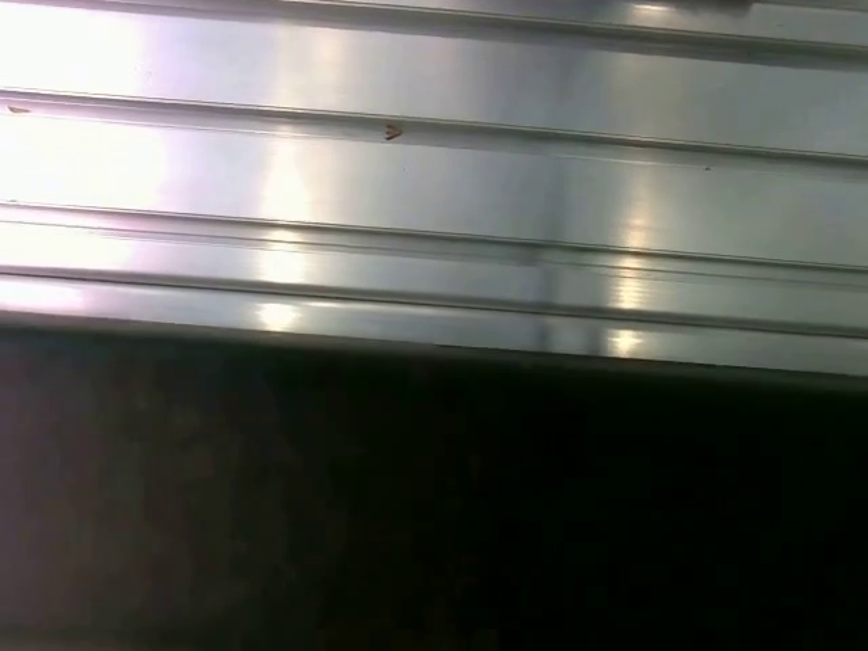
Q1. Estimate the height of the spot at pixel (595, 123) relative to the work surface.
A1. 0.0 centimeters

